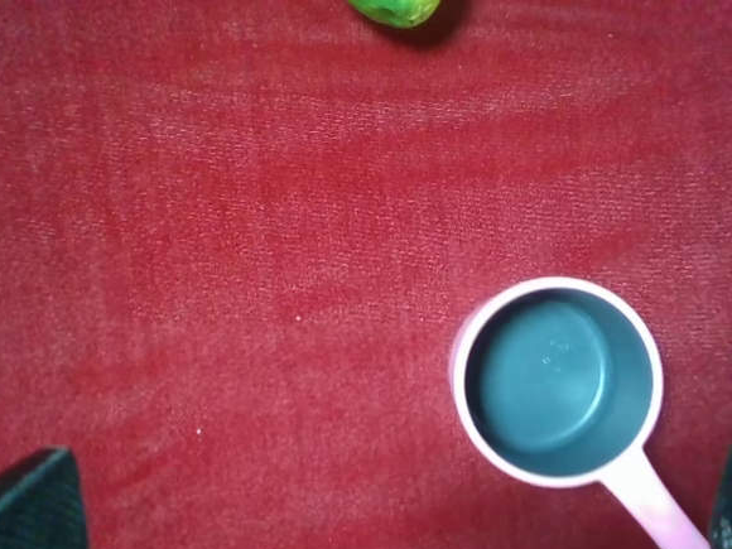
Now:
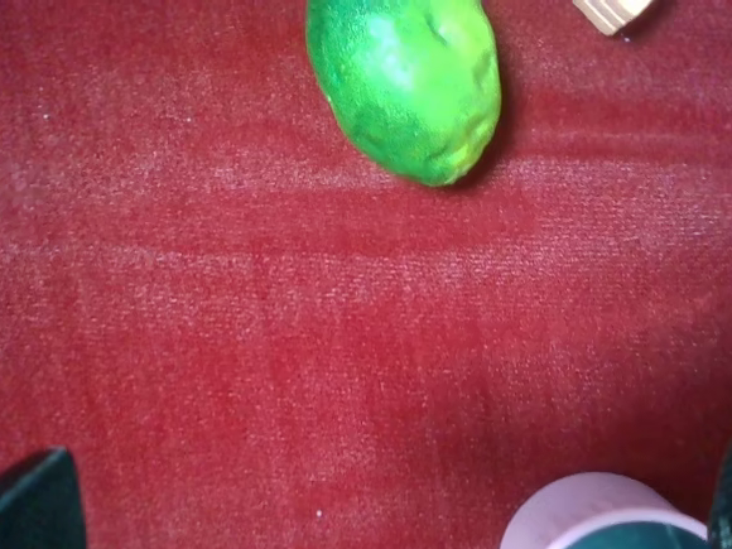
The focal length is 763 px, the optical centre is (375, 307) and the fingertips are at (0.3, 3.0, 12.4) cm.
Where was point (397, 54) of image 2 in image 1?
out of view
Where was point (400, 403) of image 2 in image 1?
[370, 226]
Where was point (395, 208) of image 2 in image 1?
[372, 61]
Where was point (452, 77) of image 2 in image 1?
out of view
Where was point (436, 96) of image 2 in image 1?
out of view
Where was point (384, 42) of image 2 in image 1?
out of view
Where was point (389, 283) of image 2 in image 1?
[364, 124]
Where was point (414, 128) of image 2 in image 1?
out of view
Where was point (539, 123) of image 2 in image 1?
out of view
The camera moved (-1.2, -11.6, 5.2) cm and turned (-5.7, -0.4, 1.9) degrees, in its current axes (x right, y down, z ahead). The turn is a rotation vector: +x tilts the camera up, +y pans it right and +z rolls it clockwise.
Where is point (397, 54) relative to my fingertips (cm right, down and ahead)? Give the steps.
Match in image 1: out of view, so can't triangulate
Estimated depth ≈ 24.4 cm
Right of the camera = (x − centre x) × depth / focal length = (397 − 375) × 24.4 / 763 = 0.7 cm
Down from the camera = (y − centre y) × depth / focal length = (54 − 307) × 24.4 / 763 = -8.1 cm
Offset = (right, down, depth) − fingertips = (0.7, -8.1, 24.4) − (0.3, 3.0, 12.4) = (0.4, -11.1, 12.0) cm
Is that point where the fingertips would close? no
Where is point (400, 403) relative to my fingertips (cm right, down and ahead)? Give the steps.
Match in image 1: (370, 226)
Lens distortion: small
Without the rotation = (370, 226) rotated by (5.7, 0.4, -1.9) degrees = (371, 148)
Shift in y = 148 − 403 = -255 px
Pixels from centre = 148 − 307 = -159 px
Depth = (focal length × move down − pixels from centre × move ahead) / shift = (763 × (-11.6) − (-159) × 5.2) / (-255) = (-8850.8 − (-826.8)) / (-255) = -8024 / (-255) = 31.5 cm
Right of the camera = (x − centre x) × depth / focal length = (400 − 375) × 31.5 / 763 = 1.0 cm
Down from the camera = (y − centre y) × depth / focal length = (403 − 307) × 31.5 / 763 = 4.0 cm
Offset = (right, down, depth) − fingertips = (1.0, 4.0, 31.5) − (0.3, 3.0, 12.4) = (0.7, 1.0, 19.1) cm
Is that point where the fingertips would close? no
